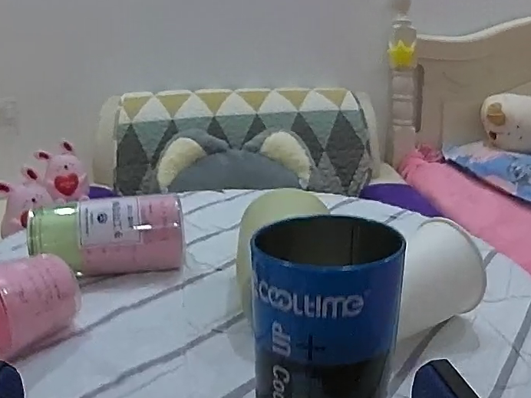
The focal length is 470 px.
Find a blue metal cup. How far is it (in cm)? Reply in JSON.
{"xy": [329, 274], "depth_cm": 16.3}
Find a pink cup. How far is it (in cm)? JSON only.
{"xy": [18, 303], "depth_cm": 27.2}
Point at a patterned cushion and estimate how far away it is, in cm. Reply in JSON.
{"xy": [324, 116], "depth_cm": 118.2}
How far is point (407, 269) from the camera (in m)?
0.273
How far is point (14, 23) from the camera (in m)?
1.279
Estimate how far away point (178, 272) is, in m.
0.409
